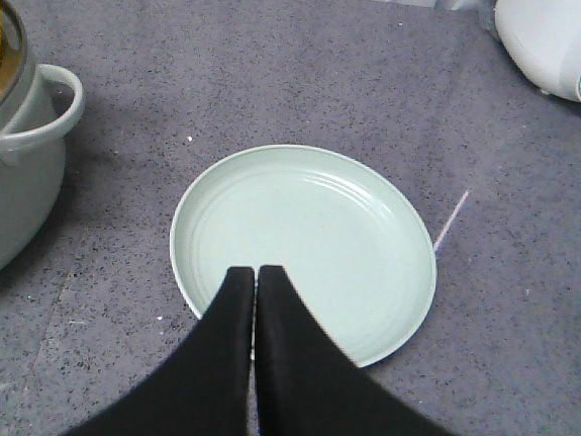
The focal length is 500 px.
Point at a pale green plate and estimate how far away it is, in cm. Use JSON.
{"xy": [303, 208], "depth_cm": 42.2}
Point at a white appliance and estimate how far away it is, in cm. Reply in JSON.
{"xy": [539, 1], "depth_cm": 53.7}
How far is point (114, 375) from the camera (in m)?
0.328
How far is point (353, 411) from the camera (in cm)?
6.4
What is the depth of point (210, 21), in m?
0.615
